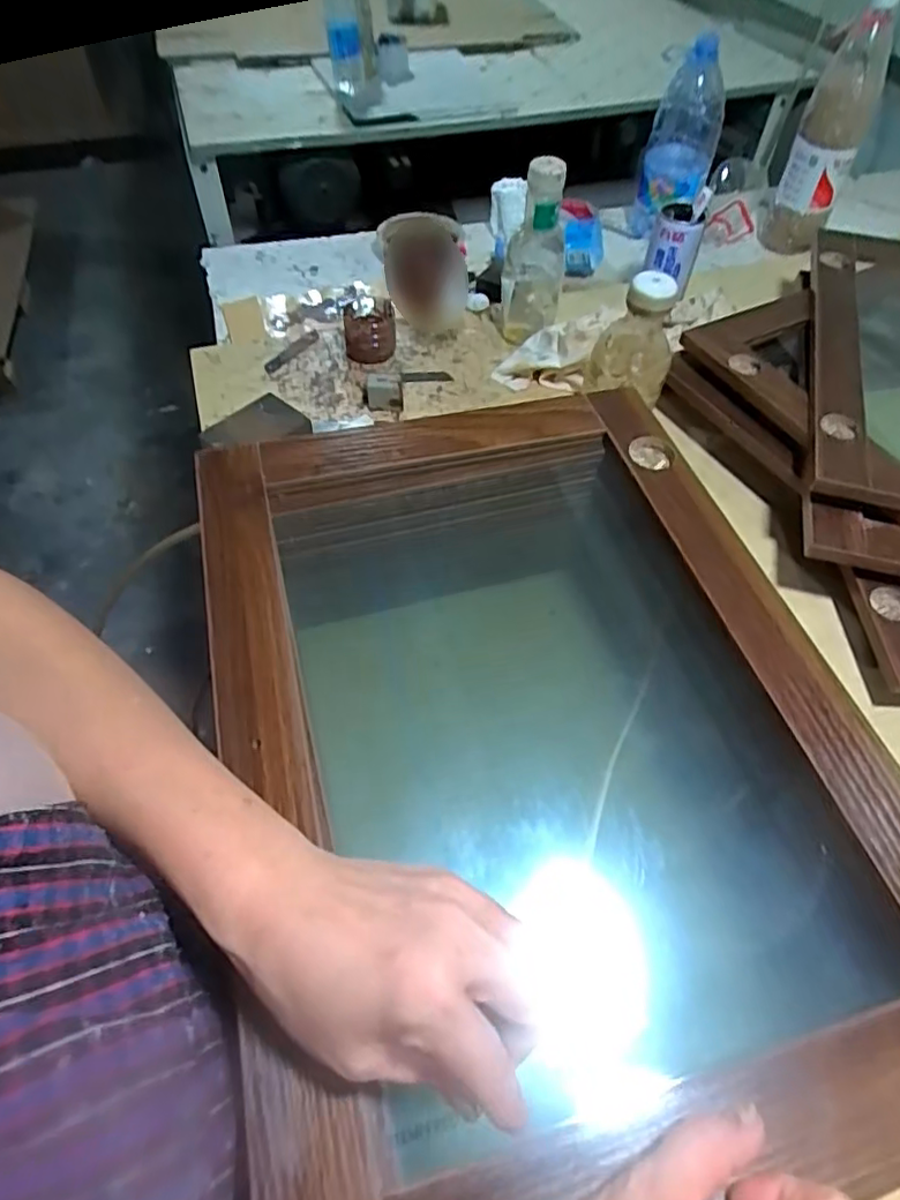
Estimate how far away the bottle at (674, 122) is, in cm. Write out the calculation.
Endpoints: (711, 30), (648, 235)
True span ≈ 30.3 cm
Span in the image = √((711 − 648)² + (235 − 30)²) = 214 px
Focal length ≈ 650 px
Distance from the camera = focal length × true span ÷ span in the image = 650 × 30.3 ÷ 214 = 92.0 cm
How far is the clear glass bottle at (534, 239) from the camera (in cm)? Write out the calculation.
Endpoints: (534, 159), (530, 337)
True span ≈ 20.3 cm
Span in the image = √((534 − 530)² + (337 − 159)²) = 178 px
Distance from the camera = focal length × true span ÷ span in the image = 650 × 20.3 ÷ 178 = 74.1 cm
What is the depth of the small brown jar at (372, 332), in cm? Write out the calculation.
Endpoints: (374, 299), (374, 365)
True span ≈ 8.1 cm
Span in the image = 365 − 299 = 66 px
Distance from the camera = focal length × true span ÷ span in the image = 650 × 8.1 ÷ 66 = 79.8 cm
